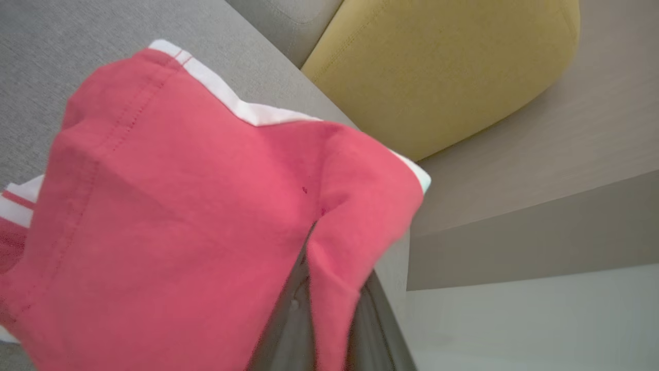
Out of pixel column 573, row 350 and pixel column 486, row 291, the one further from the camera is pixel column 486, row 291.
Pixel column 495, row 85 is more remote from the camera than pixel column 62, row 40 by 0.21m.
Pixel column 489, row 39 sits 0.34m from the camera.
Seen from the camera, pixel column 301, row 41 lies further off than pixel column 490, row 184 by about 0.09m.
